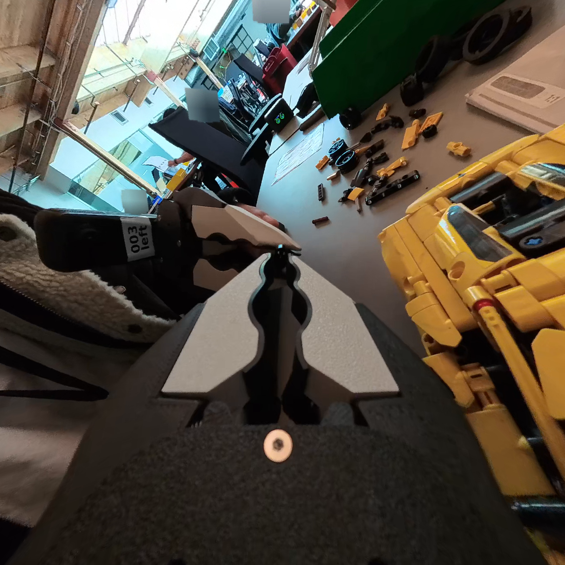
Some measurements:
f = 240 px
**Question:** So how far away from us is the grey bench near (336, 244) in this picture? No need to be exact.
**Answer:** approx. 270 millimeters

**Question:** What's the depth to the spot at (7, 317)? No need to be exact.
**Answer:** approx. 228 millimeters

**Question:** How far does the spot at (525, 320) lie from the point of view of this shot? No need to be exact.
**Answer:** approx. 76 millimeters

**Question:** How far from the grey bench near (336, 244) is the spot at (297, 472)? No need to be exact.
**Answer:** approx. 245 millimeters

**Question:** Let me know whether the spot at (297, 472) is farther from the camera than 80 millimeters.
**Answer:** no

